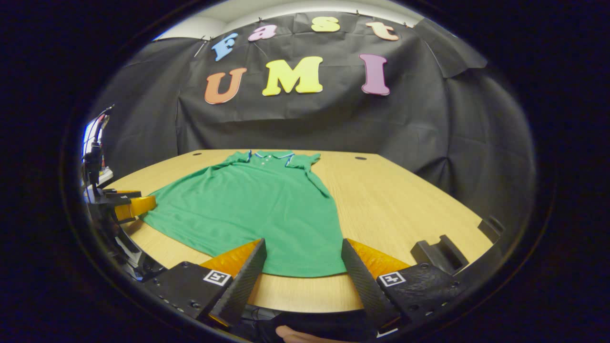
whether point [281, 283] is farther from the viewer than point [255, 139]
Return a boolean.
False
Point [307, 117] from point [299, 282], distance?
Somewhere around 76.7 centimeters.
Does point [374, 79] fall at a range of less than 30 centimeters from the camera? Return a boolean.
False
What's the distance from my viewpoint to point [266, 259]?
It's roughly 13.8 centimeters from the lens.
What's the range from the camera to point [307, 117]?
73.0 centimeters, roughly.
